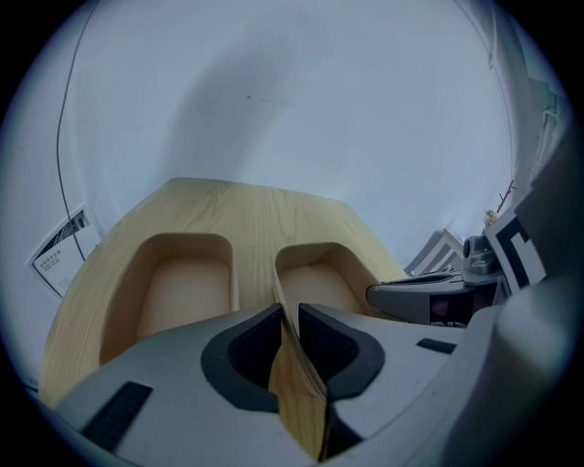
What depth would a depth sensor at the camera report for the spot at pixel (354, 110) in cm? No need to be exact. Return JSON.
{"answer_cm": 30}
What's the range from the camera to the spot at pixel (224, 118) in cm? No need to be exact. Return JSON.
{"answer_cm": 28}
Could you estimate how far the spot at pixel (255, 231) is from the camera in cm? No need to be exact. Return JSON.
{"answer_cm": 24}
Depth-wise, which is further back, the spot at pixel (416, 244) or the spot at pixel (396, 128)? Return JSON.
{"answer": "spot at pixel (416, 244)"}
